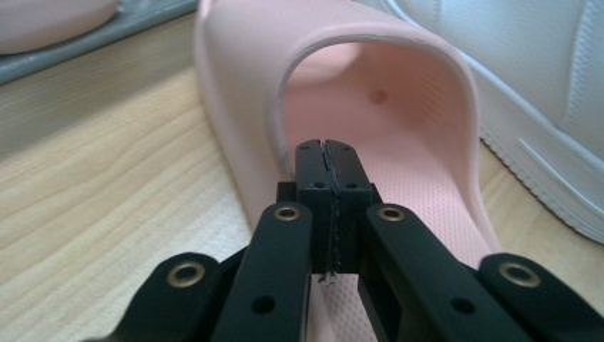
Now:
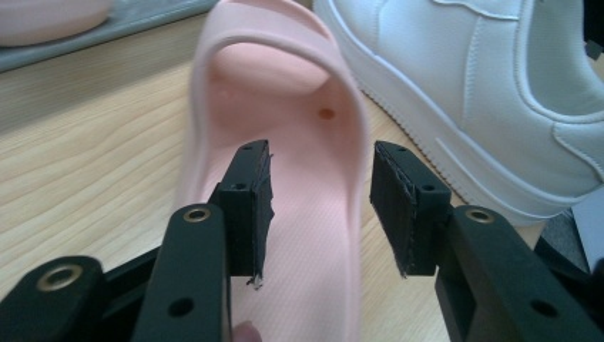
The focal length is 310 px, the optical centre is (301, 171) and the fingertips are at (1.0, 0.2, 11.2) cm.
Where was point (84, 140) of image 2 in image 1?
[94, 162]
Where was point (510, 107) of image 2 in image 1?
out of view
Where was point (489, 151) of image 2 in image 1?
[603, 157]
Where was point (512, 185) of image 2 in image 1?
out of view
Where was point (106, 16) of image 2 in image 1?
[114, 10]
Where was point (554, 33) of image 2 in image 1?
out of view
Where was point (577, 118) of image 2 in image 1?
out of view
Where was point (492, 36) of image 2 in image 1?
out of view
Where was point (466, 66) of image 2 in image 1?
[574, 50]
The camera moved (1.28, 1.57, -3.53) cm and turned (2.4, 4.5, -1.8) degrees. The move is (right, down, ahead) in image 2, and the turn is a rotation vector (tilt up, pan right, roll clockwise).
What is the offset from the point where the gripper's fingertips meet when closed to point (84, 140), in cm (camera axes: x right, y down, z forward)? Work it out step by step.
Match in image 1: (94, 162)
Lens distortion: small
Corrected for the turn = (94, 162) rotated by (-2.4, -4.5, 1.8) degrees = (57, 168)
Shift in y = 168 - 140 = 28 px
Pixels from centre = 168 - 171 = -3 px
Depth = (focal length * move down - pixels from centre * move ahead) / shift = (310 * 1.57 - (-3) * (-3.53)) / 28 = (486.7 - 10.59) / 28 = 476.11 / 28 = 17.0 cm
Right of the camera = (x - centre x) * depth / focal length = (84 - 301) * 17.0 / 310 = -11.9 cm
Down from the camera = (y - centre y) * depth / focal length = (140 - 171) * 17.0 / 310 = -1.7 cm
Offset = (right, down, depth) - fingertips = (-11.9, -1.7, 17.0) - (1.0, 0.2, 11.2) = (-12.9, -1.9, 5.8) cm
Would the fingertips close on that exact spot? no
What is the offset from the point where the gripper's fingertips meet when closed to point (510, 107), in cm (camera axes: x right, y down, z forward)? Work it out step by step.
Match in image 1: out of view, so can't triangulate
Estimated depth: about 16.7 cm
Right of the camera: about 11.4 cm
Down from the camera: about -3.5 cm
Offset = (right, down, depth) - fingertips = (11.4, -3.5, 16.7) - (1.0, 0.2, 11.2) = (10.4, -3.7, 5.5) cm
Would the fingertips close on that exact spot? no
